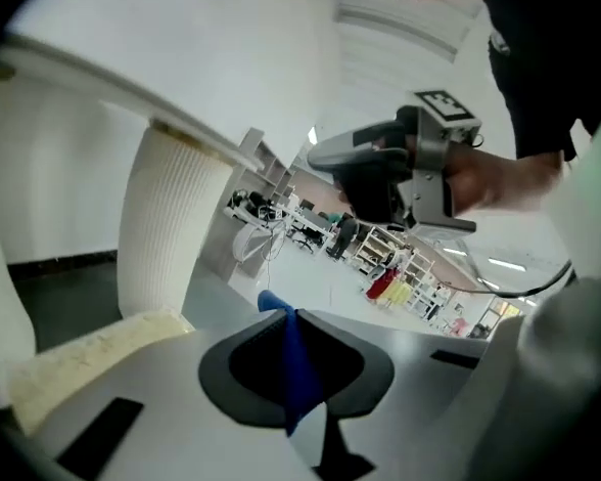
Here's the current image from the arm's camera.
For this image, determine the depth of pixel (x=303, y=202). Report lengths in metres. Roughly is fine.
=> 5.2 m
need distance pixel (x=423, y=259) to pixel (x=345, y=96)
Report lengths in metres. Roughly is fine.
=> 5.6 m
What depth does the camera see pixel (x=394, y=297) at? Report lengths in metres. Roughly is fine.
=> 3.0 m
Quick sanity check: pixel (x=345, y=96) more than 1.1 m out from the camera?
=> Yes
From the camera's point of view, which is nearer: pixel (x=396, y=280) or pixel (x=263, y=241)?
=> Pixel (x=263, y=241)
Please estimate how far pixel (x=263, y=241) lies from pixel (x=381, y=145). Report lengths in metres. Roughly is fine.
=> 1.1 m
